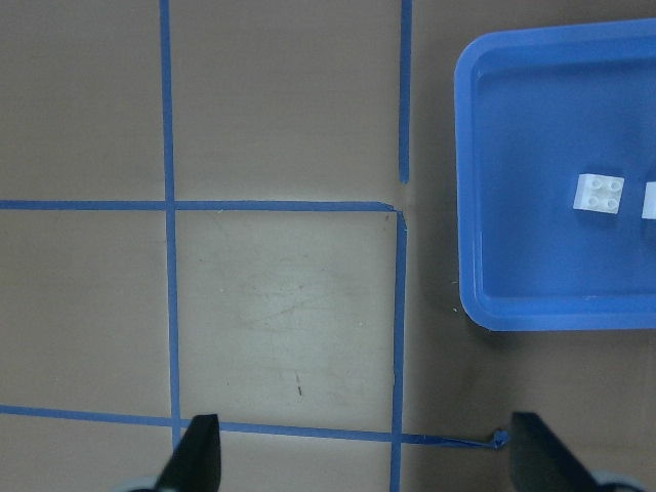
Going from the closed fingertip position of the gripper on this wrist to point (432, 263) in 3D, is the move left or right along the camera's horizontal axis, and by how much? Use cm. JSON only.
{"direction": "right", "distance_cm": 8.8}

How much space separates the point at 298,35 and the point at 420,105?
0.137 metres

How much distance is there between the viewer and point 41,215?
518 mm

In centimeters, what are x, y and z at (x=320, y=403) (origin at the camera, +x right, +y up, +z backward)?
(-1.1, -16.4, -50.1)

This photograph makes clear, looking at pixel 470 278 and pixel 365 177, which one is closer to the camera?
pixel 470 278

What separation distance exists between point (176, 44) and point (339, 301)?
308 mm

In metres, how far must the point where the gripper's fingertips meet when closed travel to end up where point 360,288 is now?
0.323

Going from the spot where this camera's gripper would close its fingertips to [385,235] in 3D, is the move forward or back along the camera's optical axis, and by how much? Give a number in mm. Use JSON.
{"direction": "forward", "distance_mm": 313}

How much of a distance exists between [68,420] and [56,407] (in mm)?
20

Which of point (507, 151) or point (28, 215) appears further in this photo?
point (28, 215)

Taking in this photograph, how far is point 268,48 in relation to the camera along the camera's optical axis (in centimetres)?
46.8

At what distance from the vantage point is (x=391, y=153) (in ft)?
1.523

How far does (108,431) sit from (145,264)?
0.650ft

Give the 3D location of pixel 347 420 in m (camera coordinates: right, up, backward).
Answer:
(0.018, -0.182, -0.500)

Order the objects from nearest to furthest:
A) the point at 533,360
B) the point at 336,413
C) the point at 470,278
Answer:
1. the point at 470,278
2. the point at 533,360
3. the point at 336,413

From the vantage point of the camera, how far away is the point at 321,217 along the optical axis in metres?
0.480

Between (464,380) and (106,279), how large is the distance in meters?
0.394

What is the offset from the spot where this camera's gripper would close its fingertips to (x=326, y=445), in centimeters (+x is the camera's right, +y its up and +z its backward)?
(-1.7, -15.2, -34.5)

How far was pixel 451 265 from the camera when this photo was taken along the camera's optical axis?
0.468 meters

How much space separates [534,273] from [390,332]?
0.152 metres

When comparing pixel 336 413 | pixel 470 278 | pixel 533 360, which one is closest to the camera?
pixel 470 278

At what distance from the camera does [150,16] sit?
0.480 meters

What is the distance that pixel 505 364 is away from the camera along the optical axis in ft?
1.549

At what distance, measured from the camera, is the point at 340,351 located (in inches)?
19.39

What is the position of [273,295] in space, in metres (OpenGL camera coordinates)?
(-0.060, -0.050, -0.495)

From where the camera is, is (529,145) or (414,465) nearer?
(529,145)

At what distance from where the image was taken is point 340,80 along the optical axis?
463mm
